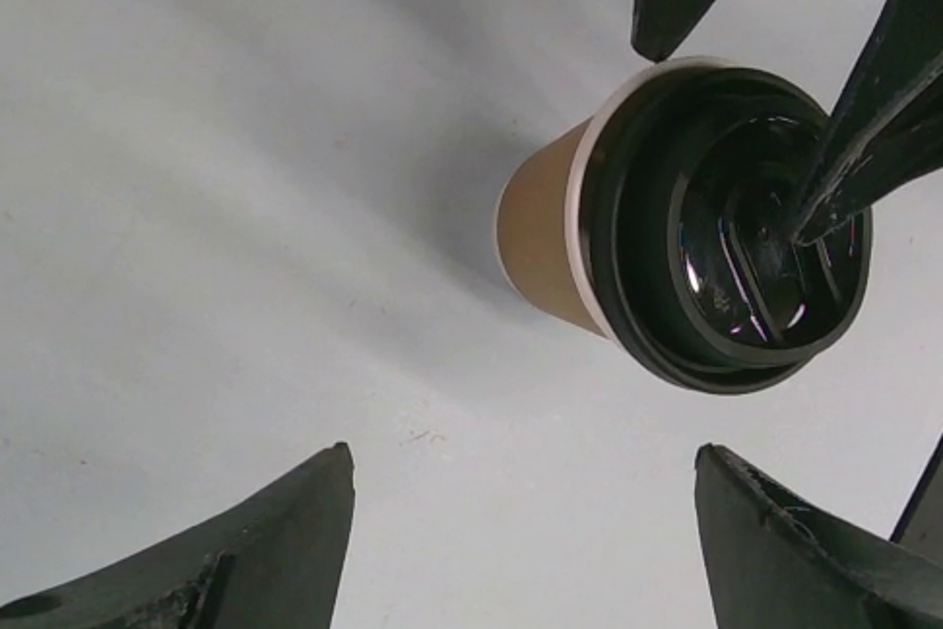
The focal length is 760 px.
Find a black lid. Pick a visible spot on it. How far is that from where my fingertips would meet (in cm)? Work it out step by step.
Where the fingertips would meet: pixel (520, 467), depth ≈ 14.9 cm
Black lid: pixel (720, 303), depth ≈ 19.9 cm
Forward = object depth - fingertip depth = 19.9 - 14.9 = 5.0 cm
Right of the fingertips ≈ 5.2 cm
Down from the fingertips ≈ -3.7 cm
Straight-line distance = sqrt(forward^2 + right^2 + down^2) = sqrt(5.0^2 + 5.2^2 + (-3.7)^2) = 8.1 cm
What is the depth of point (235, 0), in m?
0.241
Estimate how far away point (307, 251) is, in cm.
26.0
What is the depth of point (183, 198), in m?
0.242
